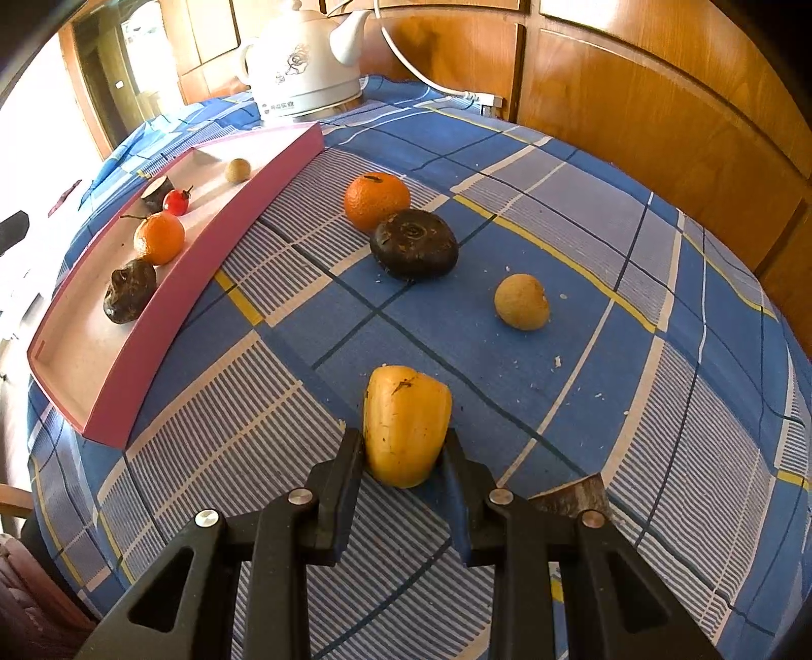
Operator: Would the tangerine at (377,201) have to shift left in the image to move horizontally toward the longan?
Robot: No
Operator: Which piece, left or right, would the longan land in if the picture were sliced top to bottom at a point between the longan and the tangerine at (377,201)?
Robot: Right
Operator: With x increasing rightward, is the step dx from the image centre to the pink-rimmed tray at (168,309) positive?
Robot: No
